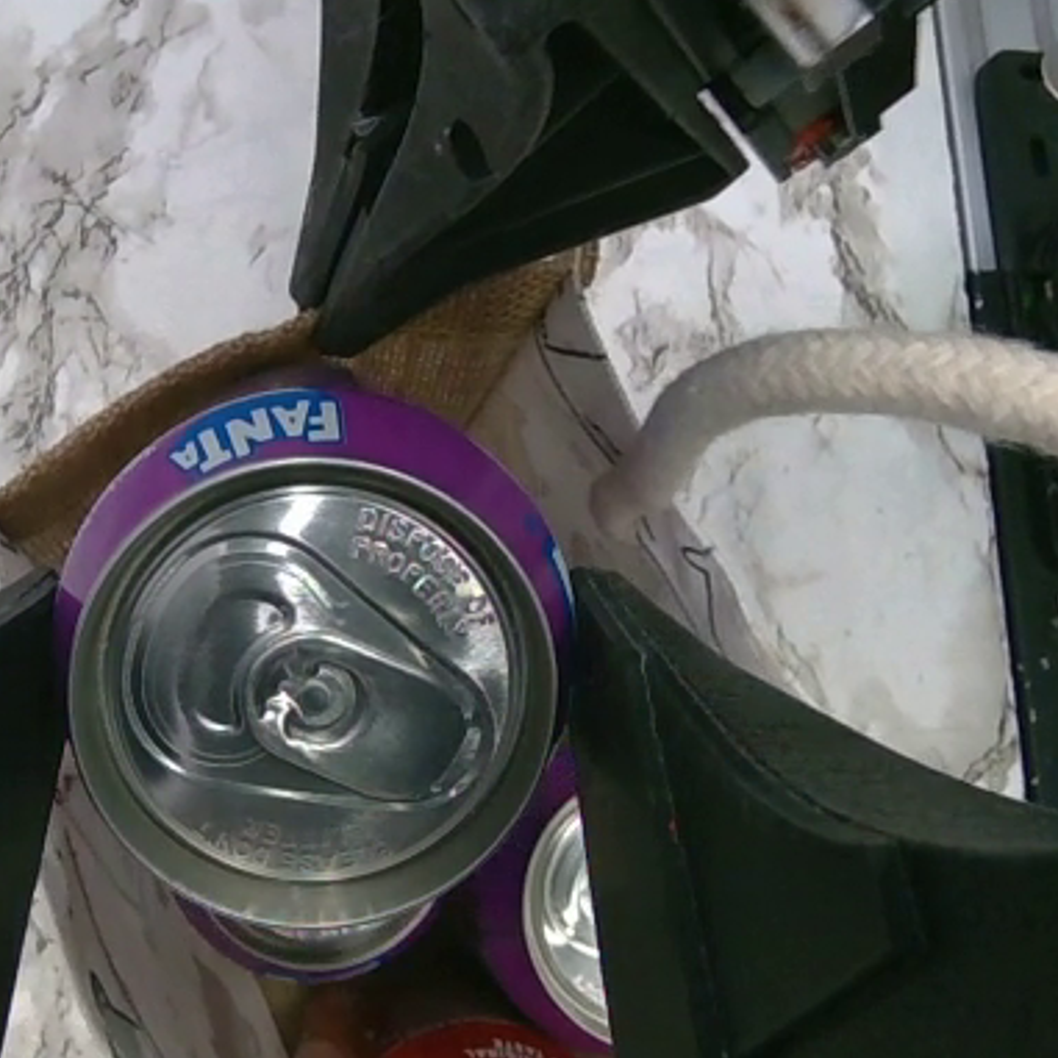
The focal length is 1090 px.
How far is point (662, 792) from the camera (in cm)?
9.6
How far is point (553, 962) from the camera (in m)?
0.216
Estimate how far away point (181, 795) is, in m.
0.119
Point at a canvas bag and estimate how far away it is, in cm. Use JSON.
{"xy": [509, 362], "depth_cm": 24.5}
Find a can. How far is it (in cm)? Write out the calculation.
Pixel: (312, 606)
Endpoints: (125, 468), (498, 841)
Size in pixels = sqrt((498 - 125)**2 + (841 - 468)**2) = 528 px
Physical size ~ 6.0 cm
Depth = focal length * physical size / size in pixels = 1090 * 6.0 / 528 = 12.4 cm
